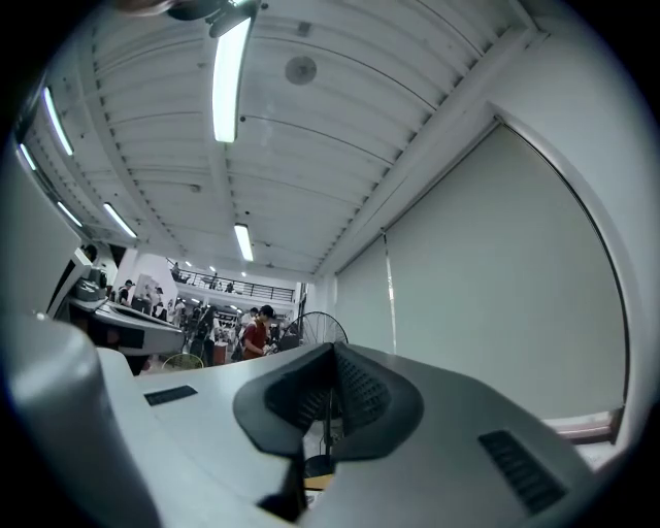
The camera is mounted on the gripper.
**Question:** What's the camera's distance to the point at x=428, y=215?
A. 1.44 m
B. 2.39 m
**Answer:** A

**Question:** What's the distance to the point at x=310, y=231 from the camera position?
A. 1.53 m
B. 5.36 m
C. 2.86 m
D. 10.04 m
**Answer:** C

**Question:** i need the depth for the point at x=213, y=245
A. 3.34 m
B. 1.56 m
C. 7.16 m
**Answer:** A

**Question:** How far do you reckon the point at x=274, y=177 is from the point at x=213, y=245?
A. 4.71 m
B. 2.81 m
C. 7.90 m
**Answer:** B

